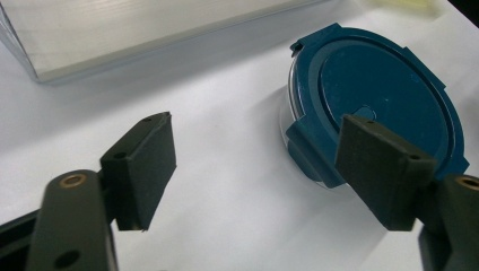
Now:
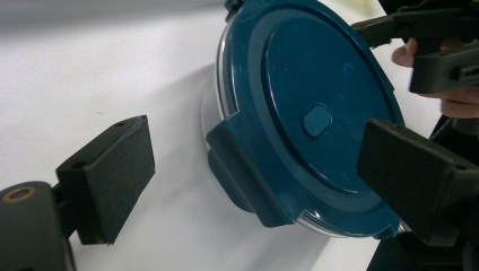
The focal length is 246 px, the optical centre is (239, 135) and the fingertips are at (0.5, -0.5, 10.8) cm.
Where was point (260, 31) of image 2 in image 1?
[316, 60]
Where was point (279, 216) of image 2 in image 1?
[337, 179]
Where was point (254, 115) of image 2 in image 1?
[315, 116]
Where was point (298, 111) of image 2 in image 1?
[347, 111]
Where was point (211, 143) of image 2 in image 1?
[289, 136]
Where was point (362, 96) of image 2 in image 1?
[408, 97]
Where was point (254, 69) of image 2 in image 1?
[313, 87]
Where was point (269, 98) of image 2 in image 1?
[325, 105]
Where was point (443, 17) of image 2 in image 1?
out of view
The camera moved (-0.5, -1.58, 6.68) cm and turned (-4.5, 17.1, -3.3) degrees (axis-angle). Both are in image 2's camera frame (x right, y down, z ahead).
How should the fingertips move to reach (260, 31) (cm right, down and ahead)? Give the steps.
Same point in image 1: (316, 60)
Lens distortion: small
With the camera's turn undone = (316, 60) rotated by (4.5, -17.1, 3.3) degrees = (246, 45)
Disparity in x = 246 - 260 = -14 px
Pixels from centre = 246 - 239 = 7 px
Depth = (focal length * move right - pixels from centre * move ahead) / disparity = (246 * (-0.5) - 7 * 6.68) / (-14) = (-123 - 46.76) / (-14) = -169.76 / (-14) = 12.1 cm
Right of the camera = (x - centre x) * depth / focal length = (260 - 239) * 12.1 / 246 = 1.0 cm
Down from the camera = (y - centre y) * depth / focal length = (31 - 135) * 12.1 / 246 = -5.1 cm
From the fingertips = (right, down, depth) - fingertips = (1.0, -5.1, 12.1) - (0.5, -0.5, 10.8) = (0.5, -4.6, 1.3) cm
Is that point where the fingertips would close? no
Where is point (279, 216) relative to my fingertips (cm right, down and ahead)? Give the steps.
Same point in image 1: (337, 179)
Lens distortion: small
With the camera's turn undone = (337, 179) rotated by (4.5, -17.1, 3.3) degrees = (256, 160)
Disparity in y = 160 - 216 = -56 px
Pixels from centre = 160 - 135 = 25 px
Depth = (focal length * move down - pixels from centre * move ahead) / disparity = (246 * (-1.58) - 25 * 6.68) / (-56) = (-388.68 - 167) / (-56) = -555.68 / (-56) = 9.9 cm
Right of the camera = (x - centre x) * depth / focal length = (279 - 239) * 9.9 / 246 = 1.6 cm
Down from the camera = (y - centre y) * depth / focal length = (216 - 135) * 9.9 / 246 = 3.3 cm
From the fingertips = (right, down, depth) - fingertips = (1.6, 3.3, 9.9) - (0.5, -0.5, 10.8) = (1.1, 3.8, -0.9) cm
Is that point where the fingertips would close? no
